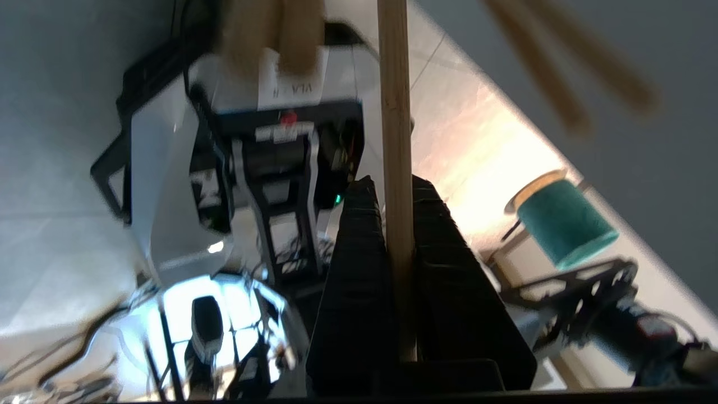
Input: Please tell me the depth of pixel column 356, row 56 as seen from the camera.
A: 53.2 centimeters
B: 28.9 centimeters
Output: A
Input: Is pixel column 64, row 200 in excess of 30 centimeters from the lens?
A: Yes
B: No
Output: A
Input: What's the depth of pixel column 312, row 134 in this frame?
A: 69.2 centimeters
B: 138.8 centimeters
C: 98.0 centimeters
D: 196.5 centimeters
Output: A
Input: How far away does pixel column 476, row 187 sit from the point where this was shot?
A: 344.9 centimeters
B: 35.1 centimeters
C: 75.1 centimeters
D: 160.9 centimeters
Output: D
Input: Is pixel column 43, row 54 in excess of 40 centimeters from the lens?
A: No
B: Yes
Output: B
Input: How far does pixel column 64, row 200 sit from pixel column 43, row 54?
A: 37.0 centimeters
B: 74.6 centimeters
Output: A
